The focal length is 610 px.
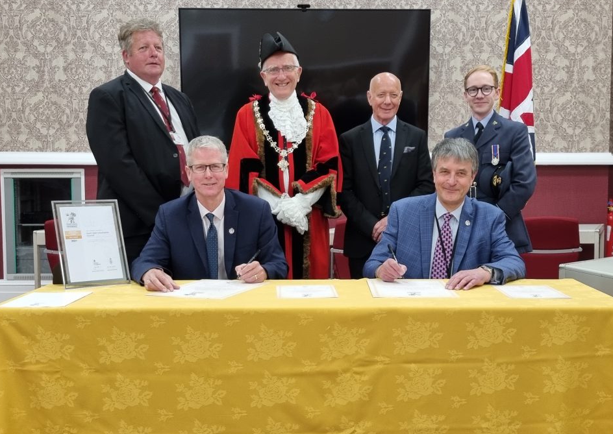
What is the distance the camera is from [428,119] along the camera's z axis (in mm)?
4860

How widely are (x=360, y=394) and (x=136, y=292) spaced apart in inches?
30.1

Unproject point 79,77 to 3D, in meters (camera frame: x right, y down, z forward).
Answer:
(-1.76, -1.08, 4.77)

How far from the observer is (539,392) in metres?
1.67

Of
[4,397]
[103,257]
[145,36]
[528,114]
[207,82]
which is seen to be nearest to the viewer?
[4,397]

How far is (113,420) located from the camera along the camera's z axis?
65.0 inches

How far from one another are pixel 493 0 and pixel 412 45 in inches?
28.9

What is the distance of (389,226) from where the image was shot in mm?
2275

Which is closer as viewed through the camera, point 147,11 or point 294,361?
point 294,361

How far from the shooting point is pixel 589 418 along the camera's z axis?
5.49 ft

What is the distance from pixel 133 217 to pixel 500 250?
1469 mm

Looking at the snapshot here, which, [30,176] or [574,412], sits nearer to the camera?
[574,412]

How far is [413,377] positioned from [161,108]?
65.0 inches

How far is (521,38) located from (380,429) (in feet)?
10.3

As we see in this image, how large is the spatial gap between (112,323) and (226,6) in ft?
11.9

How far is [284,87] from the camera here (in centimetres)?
275

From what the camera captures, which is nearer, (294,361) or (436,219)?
(294,361)

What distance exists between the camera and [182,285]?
2.01 metres

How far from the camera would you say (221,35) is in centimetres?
467

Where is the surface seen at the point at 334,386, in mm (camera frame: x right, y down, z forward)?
(74, 458, 1659)

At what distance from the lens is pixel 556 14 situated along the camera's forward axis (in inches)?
188

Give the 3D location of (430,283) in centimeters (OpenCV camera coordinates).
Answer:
(41, 22, 202)

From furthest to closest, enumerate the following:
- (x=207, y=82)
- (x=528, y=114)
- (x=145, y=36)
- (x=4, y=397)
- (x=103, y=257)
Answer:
(x=207, y=82) → (x=528, y=114) → (x=145, y=36) → (x=103, y=257) → (x=4, y=397)
